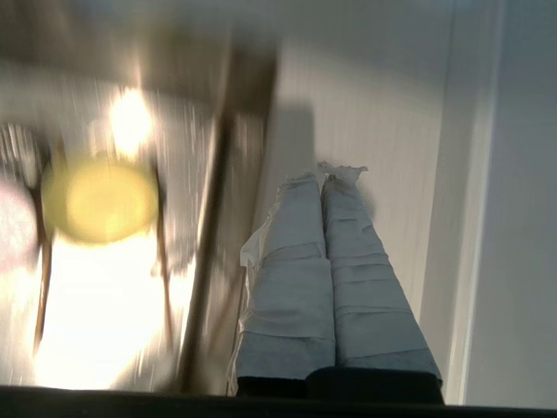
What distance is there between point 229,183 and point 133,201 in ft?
0.402

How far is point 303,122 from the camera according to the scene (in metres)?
0.330

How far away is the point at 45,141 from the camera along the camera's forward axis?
0.443 meters

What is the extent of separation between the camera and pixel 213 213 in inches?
19.29

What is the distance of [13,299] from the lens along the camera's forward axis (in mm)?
429

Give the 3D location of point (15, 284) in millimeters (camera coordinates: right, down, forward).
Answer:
(-305, 88, 431)

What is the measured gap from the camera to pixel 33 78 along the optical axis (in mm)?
434

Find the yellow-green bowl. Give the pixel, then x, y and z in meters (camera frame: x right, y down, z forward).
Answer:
[101,201], at (-0.215, -0.010, 0.452)

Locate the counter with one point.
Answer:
(373, 116)

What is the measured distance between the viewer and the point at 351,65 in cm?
36.3

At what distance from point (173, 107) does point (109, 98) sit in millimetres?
76

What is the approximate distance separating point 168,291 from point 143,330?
0.054 metres

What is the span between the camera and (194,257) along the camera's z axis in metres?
0.483

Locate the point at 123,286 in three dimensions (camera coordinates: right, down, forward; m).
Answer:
(-0.191, 0.095, 0.459)

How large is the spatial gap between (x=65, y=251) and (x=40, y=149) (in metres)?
0.125

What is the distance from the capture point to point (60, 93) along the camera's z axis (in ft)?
1.463
